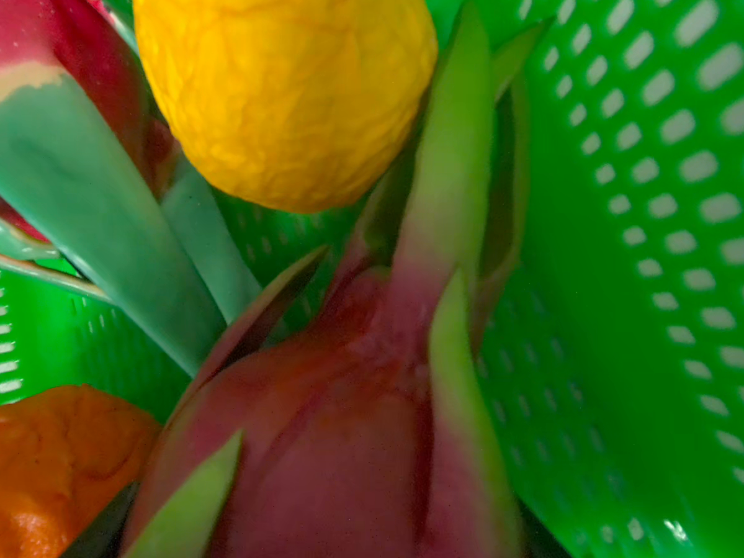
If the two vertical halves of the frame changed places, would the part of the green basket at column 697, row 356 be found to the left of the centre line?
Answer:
yes
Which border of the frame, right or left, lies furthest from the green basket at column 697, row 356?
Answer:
left
